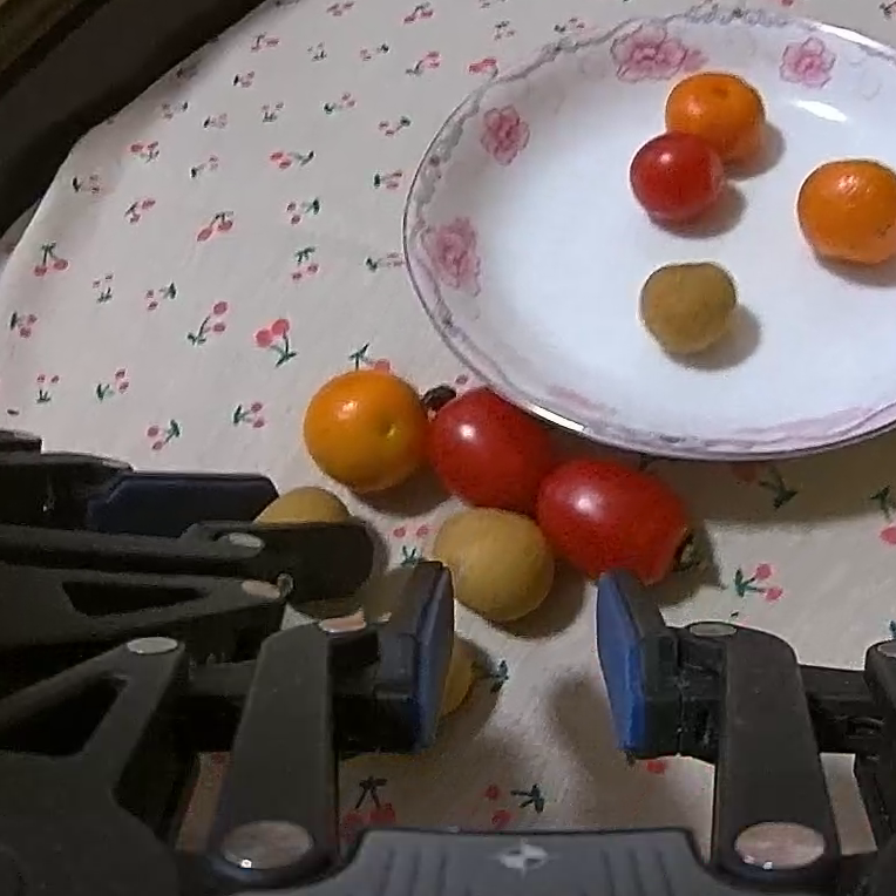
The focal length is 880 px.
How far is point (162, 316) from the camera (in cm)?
29.8
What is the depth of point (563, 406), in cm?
21.0
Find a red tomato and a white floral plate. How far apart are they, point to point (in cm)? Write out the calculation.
Red tomato: at (602, 513), depth ≈ 20.0 cm
White floral plate: at (529, 243), depth ≈ 27.3 cm
Difference across the image ≈ 7.6 cm
Depth difference = 27.3 - 20.0 = 7.3 cm
Distance = sqrt(difference across the image^2 + depth difference^2) = sqrt(7.6^2 + 7.3^2) = 10.5 cm
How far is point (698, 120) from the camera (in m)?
0.27
